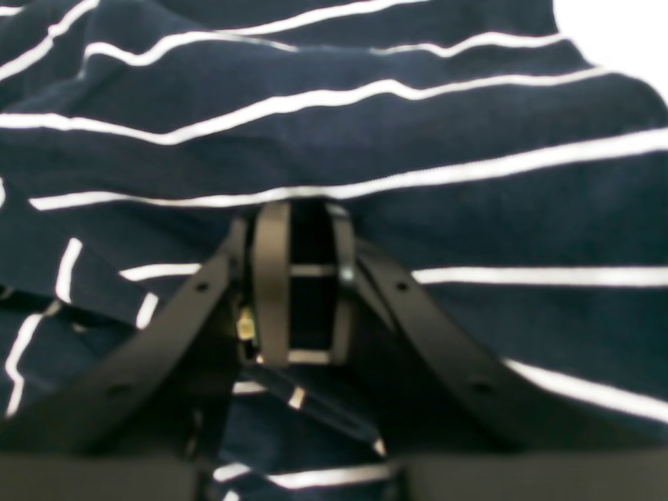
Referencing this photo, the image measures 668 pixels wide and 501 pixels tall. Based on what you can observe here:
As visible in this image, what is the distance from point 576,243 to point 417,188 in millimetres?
39

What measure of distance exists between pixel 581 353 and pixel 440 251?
0.135 ft

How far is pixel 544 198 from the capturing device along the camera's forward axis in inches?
3.74

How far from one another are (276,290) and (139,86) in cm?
9.7

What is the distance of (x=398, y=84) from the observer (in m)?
0.11

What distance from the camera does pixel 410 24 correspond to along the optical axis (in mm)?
122

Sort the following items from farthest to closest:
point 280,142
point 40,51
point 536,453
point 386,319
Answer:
1. point 40,51
2. point 280,142
3. point 386,319
4. point 536,453

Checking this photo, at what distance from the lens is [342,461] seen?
12.0 centimetres

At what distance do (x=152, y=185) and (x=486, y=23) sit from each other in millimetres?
120

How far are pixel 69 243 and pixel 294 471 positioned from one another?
0.386 ft

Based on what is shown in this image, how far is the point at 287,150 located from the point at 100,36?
3.61 inches

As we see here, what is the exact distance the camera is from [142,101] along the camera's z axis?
129 mm

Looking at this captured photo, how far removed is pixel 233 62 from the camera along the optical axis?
4.49 inches

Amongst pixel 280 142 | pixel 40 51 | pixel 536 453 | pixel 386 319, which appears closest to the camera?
pixel 536 453

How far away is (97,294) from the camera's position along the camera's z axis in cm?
13.6

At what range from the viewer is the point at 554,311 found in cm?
9.8

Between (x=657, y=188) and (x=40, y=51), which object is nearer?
(x=657, y=188)

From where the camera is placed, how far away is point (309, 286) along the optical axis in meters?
0.09

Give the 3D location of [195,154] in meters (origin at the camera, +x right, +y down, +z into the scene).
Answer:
(-0.044, -0.030, 0.117)

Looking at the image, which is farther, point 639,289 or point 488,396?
point 639,289

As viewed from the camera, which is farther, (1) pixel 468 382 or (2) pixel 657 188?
(2) pixel 657 188

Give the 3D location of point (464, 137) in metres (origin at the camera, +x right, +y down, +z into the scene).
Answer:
(0.032, -0.028, 0.098)

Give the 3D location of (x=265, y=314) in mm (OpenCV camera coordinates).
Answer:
(-16, 15, 87)
